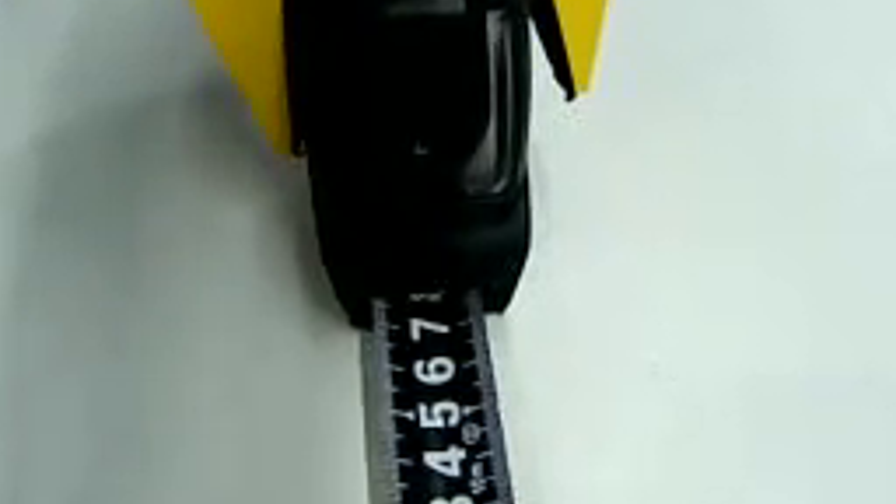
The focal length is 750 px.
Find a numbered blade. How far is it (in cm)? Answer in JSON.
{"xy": [439, 439], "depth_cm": 13.7}
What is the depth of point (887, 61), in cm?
22.1
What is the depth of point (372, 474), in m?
0.146
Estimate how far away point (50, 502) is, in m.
0.143
